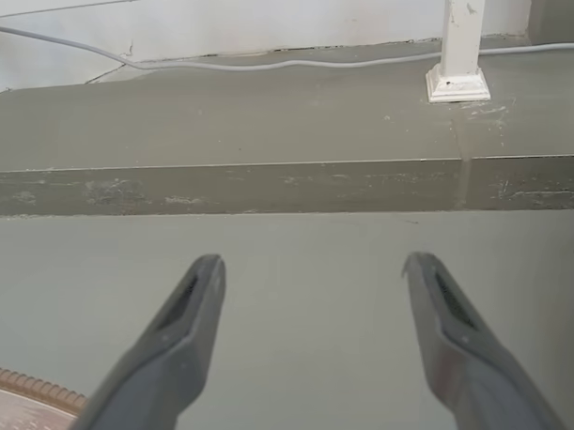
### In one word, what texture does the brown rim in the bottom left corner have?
Ribbed

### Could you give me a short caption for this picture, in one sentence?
Two gripper fingers reach toward a scuffed grey ledge with a white post standing on it.

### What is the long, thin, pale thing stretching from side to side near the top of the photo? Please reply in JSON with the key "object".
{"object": "cable"}

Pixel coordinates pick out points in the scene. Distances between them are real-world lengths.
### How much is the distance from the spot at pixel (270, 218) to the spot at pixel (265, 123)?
roughly 4.9 inches

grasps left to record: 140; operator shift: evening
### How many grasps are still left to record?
There are 140 grasps left to record.

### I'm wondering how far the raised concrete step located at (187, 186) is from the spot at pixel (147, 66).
roughly 13.4 inches

